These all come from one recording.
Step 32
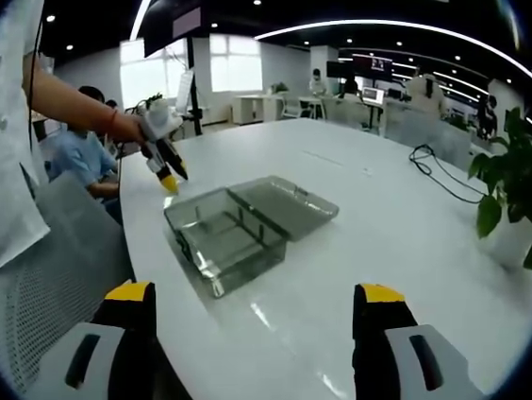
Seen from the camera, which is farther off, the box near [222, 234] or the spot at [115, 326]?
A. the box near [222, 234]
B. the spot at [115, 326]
A
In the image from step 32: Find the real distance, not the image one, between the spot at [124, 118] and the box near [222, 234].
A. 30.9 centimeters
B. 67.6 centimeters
A
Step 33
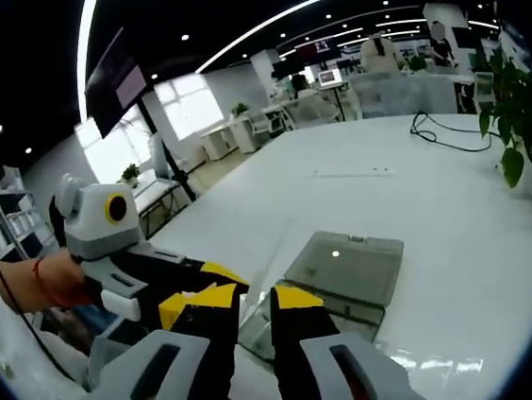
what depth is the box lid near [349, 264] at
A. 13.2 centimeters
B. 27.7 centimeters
B
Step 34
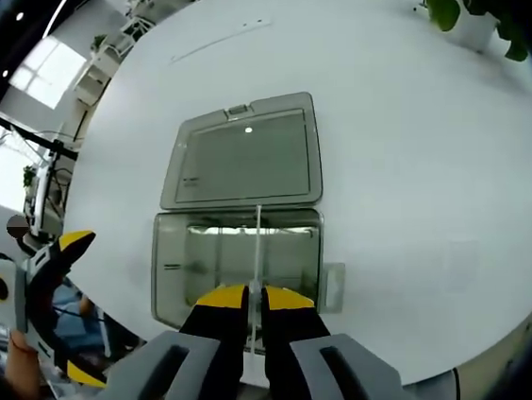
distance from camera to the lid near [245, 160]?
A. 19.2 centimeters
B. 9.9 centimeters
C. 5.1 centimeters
A
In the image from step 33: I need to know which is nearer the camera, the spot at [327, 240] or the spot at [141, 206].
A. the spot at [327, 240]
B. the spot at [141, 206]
A
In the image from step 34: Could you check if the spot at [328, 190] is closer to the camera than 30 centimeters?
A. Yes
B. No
A
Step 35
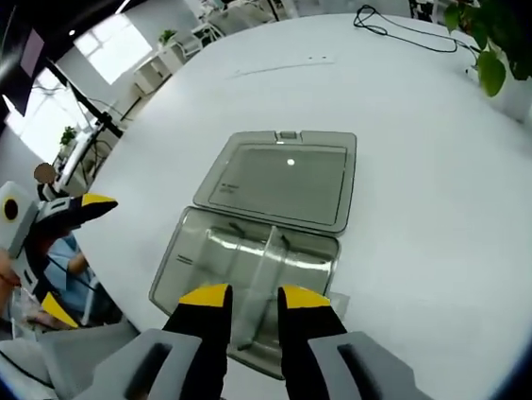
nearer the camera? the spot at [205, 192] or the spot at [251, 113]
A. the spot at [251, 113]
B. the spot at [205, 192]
B
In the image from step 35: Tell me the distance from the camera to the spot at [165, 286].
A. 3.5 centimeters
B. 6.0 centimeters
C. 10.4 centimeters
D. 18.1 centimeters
D
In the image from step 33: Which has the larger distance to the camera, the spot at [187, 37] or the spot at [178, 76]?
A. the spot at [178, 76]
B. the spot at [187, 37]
A
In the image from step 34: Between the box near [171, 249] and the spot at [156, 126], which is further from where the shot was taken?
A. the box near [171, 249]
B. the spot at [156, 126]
B
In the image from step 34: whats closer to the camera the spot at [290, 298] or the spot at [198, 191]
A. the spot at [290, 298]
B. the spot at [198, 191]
A
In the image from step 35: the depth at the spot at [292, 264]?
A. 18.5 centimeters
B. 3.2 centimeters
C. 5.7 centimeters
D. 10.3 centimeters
A
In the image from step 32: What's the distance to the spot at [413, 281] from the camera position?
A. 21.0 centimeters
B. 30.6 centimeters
A
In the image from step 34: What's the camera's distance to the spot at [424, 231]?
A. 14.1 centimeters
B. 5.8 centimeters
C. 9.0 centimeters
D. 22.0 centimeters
A
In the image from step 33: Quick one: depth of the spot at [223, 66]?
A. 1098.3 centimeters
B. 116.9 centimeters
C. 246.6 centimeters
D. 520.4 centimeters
D
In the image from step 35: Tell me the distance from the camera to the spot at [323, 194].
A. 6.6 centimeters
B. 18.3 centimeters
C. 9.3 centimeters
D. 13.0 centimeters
B
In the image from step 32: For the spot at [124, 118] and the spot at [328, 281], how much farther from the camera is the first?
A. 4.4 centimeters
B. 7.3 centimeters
B
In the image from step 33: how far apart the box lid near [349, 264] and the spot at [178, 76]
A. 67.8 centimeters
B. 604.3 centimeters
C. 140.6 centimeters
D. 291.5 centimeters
B
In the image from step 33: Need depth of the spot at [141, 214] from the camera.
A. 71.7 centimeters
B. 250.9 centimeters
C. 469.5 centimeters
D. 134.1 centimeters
A
